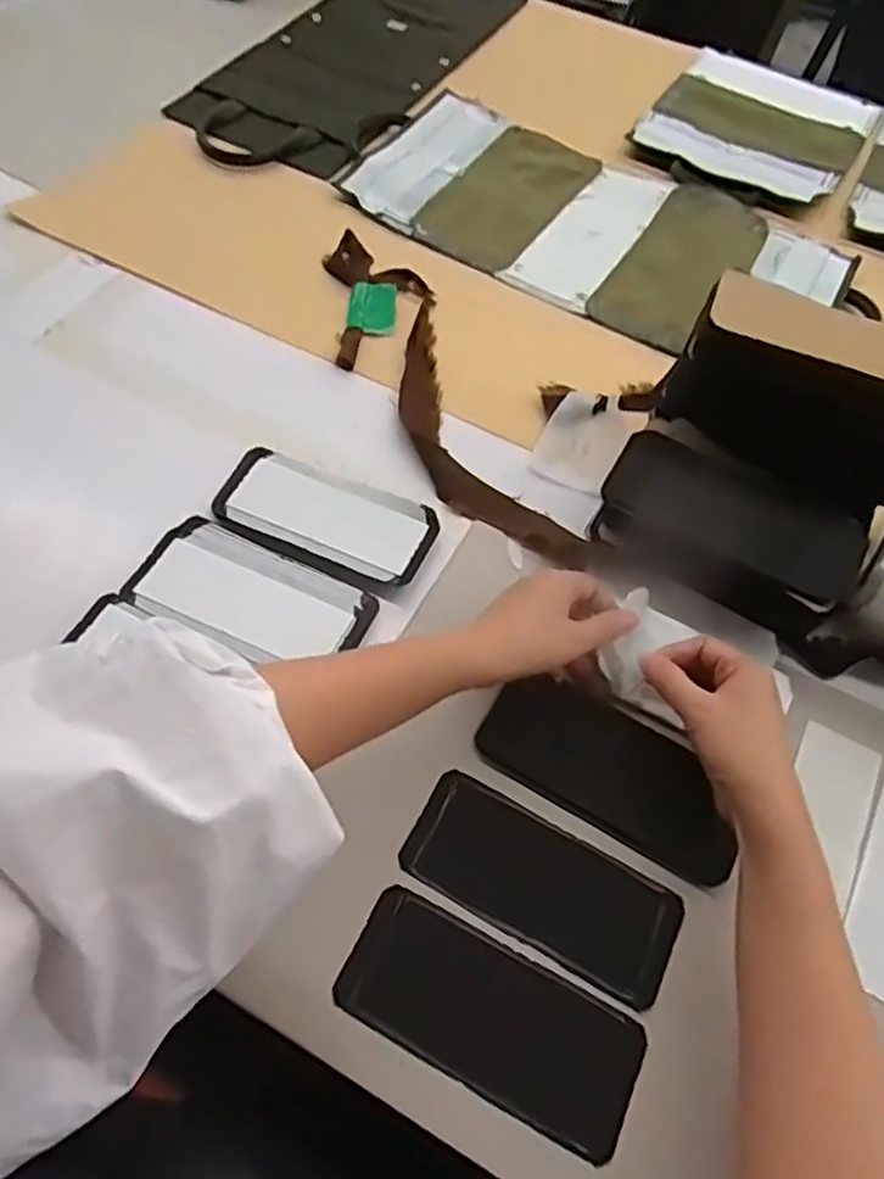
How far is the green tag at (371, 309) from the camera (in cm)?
69.9
